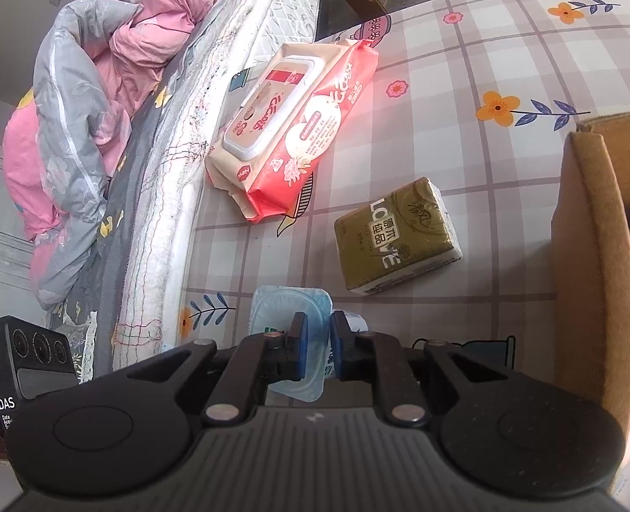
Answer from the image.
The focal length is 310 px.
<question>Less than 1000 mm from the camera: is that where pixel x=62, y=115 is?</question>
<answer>Yes.</answer>
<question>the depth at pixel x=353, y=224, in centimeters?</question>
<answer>21.8 cm.</answer>
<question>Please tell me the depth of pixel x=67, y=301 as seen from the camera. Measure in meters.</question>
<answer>0.861 m.</answer>
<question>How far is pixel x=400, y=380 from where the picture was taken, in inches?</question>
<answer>2.7 in.</answer>
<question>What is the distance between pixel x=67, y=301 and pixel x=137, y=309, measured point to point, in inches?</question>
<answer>33.3 in.</answer>
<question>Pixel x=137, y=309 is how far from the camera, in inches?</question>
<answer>13.2 in.</answer>
